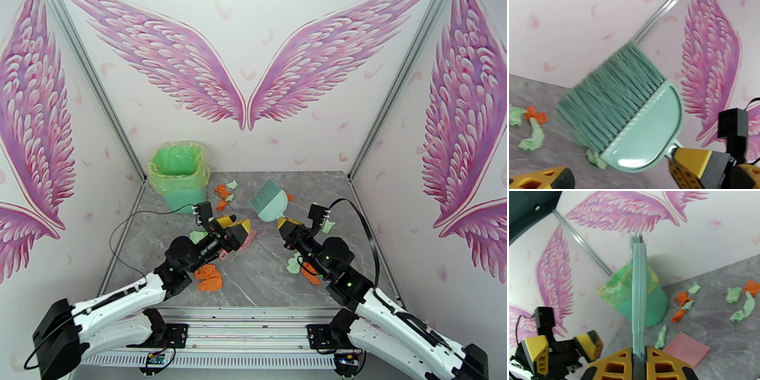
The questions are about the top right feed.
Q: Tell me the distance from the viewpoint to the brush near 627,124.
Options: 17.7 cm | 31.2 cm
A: 17.7 cm
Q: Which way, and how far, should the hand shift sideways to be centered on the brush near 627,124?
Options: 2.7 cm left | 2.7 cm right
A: 2.7 cm left
